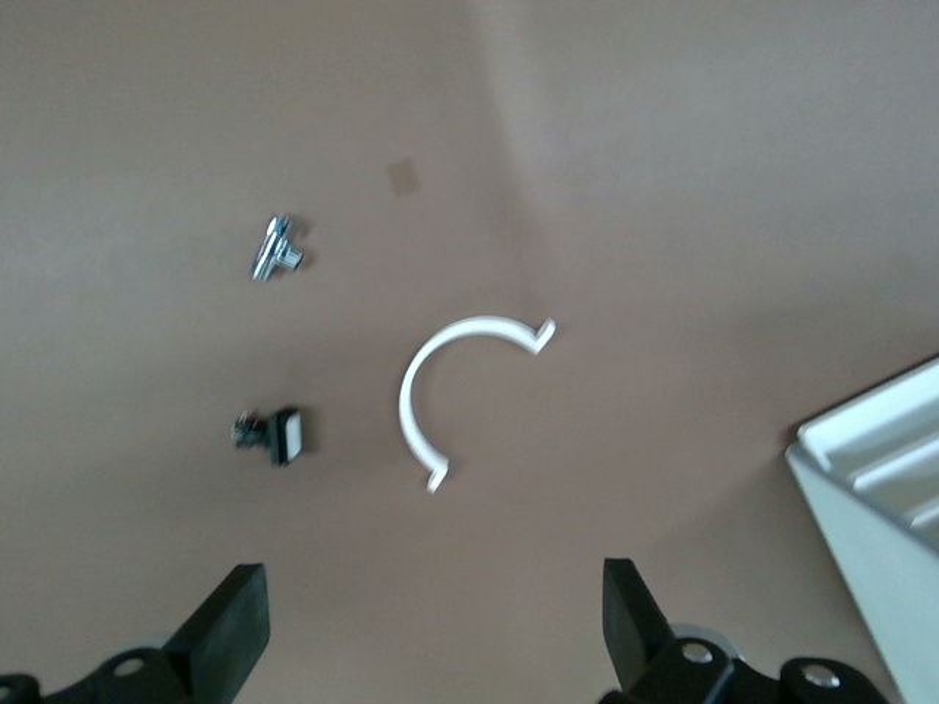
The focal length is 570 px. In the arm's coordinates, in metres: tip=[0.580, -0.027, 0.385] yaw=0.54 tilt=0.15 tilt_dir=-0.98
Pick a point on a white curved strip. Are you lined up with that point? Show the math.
White curved strip: at (490, 326)
Going straight down, the gripper lands at: (460, 327)
Gap right in the picture ≈ 0.029 m
Gap up in the picture ≈ 0.001 m
Picture right, in the arm's axes = (cos(yaw), sin(yaw)) = (cos(0.54), sin(0.54)) = (0.858, 0.514)
Picture up, in the arm's axes = (-sin(yaw), cos(yaw)) = (-0.514, 0.858)
Move = gap right × picture right + gap up × picture up = 0.029 × (0.858, 0.514) + 0.001 × (-0.514, 0.858) = (0.024, 0.016) m
Goal = tip + move = (0.580, -0.027) + (0.024, 0.016) = (0.604, -0.011) m
Length of the move = √(0.024² + 0.016²) = 0.029 m
Lined up (within 0.02 m)? 0.029 ≥ 0.02, so no
